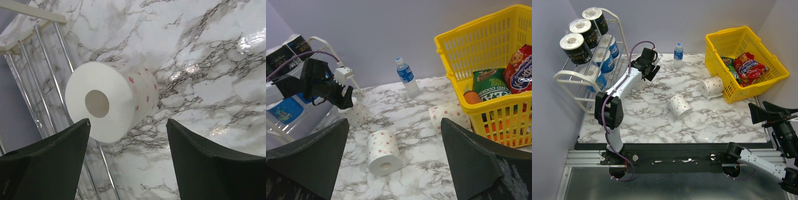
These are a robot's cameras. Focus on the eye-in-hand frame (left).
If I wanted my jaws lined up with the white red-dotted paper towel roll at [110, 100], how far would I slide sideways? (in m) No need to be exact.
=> From here, 0.02 m to the left.
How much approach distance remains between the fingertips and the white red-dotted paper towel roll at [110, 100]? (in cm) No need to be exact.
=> 5 cm.
